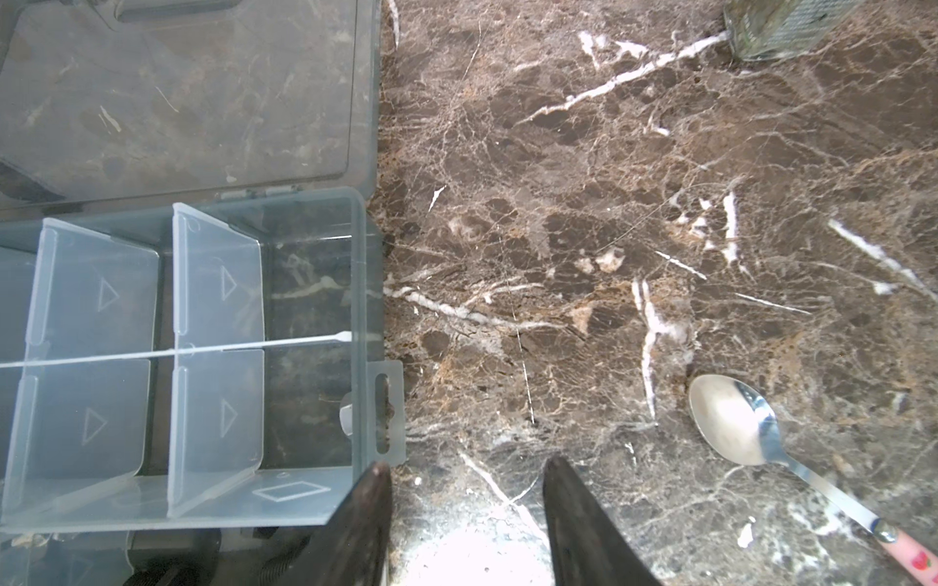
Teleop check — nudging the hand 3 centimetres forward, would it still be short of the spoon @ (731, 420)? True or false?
True
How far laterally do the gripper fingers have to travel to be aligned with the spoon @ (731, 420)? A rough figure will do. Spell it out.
Right: thirteen centimetres
